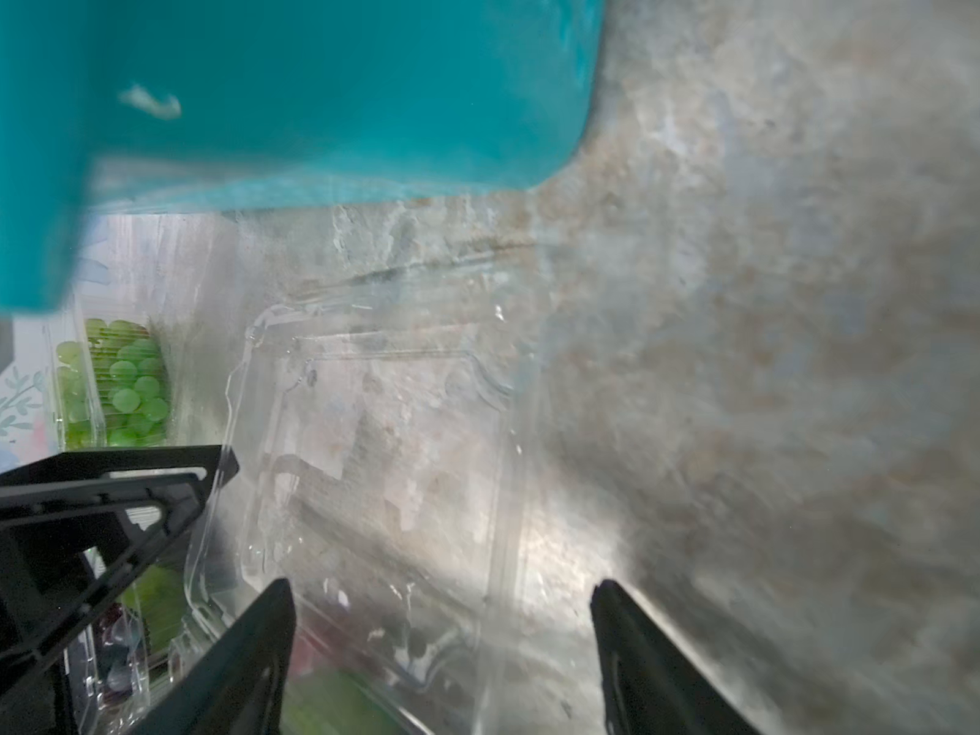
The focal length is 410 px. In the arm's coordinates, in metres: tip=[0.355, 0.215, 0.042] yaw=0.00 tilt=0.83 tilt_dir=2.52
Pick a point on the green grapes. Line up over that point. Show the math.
Green grapes: pixel (123, 375)
Going straight down, the gripper lands at: (535, 553)
Error right in the image: about -0.396 m
Error up in the image: about 0.037 m
Image right, in the arm's axes = (cos(yaw), sin(yaw)) = (cos(0.00), sin(0.00)) = (1.000, 0.000)
Image up, in the arm's axes = (-sin(yaw), cos(yaw)) = (0.000, 1.000)
Move = error right * image right + error up * image up = -0.396 * (1.000, 0.000) + 0.037 * (0.000, 1.000) = (-0.396, 0.037) m
Goal = tip + move = (0.355, 0.215) + (-0.396, 0.037) = (-0.041, 0.252) m
Length of the move = sqrt((-0.396)^2 + 0.037^2) = 0.398 m
Lined up to begin with (within 0.02 m)? 0.398 >= 0.02, so no
